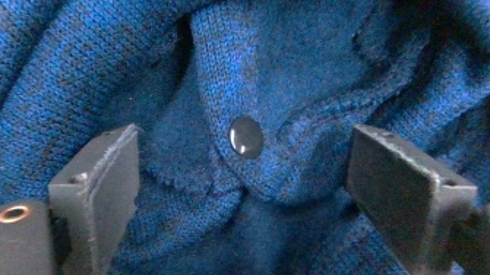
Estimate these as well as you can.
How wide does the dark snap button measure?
0.4 inches
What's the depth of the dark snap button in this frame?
4.1 inches
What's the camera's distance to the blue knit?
4.4 inches
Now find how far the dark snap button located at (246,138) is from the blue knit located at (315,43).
1.7 inches
